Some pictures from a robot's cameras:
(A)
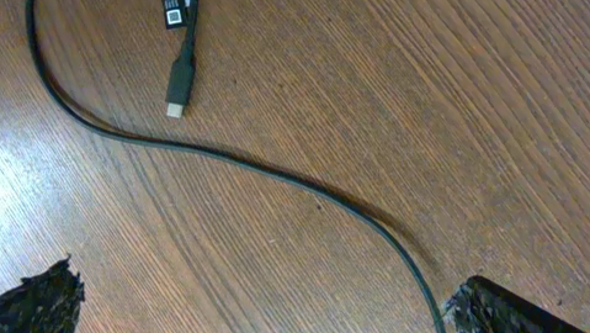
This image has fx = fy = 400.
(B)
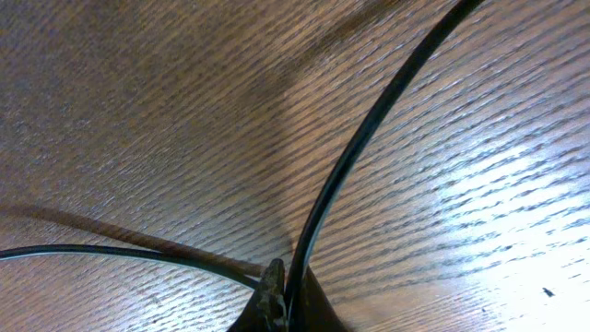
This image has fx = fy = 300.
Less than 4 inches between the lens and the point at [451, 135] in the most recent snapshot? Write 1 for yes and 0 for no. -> 1
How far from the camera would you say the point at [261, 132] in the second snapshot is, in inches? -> 3.5 inches
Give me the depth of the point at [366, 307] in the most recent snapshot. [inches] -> 4.2 inches
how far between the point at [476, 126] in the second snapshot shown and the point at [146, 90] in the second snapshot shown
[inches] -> 3.8 inches
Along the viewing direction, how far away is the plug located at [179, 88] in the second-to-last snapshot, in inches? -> 8.6 inches
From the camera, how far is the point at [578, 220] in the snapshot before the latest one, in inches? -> 7.8 inches
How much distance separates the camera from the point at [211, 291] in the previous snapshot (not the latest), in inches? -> 8.9 inches
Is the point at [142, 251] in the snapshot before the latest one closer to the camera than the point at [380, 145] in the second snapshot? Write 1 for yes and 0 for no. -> 0
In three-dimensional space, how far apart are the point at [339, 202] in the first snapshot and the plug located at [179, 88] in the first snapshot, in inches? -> 4.2 inches
